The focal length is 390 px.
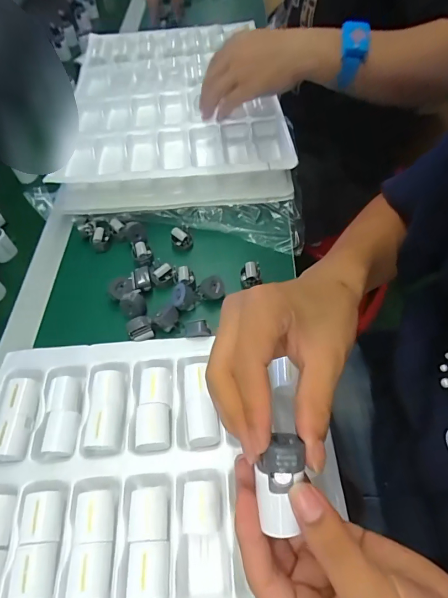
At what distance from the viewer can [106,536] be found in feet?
0.991

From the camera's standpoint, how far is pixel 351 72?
0.437m

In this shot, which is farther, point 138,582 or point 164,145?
point 164,145

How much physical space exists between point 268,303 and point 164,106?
1.614 ft

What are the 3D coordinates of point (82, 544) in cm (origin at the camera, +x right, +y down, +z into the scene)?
(-10.8, 18.7, 29.5)

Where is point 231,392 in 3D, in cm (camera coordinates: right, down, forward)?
(0.4, 5.4, 22.6)

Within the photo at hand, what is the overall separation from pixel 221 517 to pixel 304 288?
0.198 m

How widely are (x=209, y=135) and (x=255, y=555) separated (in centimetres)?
50.6

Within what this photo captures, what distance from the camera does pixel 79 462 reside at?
339 millimetres

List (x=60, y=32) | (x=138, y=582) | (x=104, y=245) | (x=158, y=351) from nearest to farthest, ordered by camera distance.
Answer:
(x=138, y=582) → (x=158, y=351) → (x=104, y=245) → (x=60, y=32)

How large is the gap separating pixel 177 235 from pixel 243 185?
11.0 centimetres

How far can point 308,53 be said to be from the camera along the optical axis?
44.3 cm

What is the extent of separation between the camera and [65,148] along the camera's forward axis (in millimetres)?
731

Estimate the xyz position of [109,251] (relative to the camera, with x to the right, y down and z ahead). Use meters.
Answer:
(-0.147, -0.061, 0.497)

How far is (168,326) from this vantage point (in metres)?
0.422

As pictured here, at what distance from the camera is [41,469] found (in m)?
0.337

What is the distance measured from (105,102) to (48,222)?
0.760 ft

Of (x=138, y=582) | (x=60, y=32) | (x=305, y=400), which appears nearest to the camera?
(x=305, y=400)

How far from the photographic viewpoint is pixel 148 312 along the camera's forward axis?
0.460 metres

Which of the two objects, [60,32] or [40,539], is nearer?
[40,539]

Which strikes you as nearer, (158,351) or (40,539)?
(40,539)

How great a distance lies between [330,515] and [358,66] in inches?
17.48

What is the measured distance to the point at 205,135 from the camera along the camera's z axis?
55.1 cm
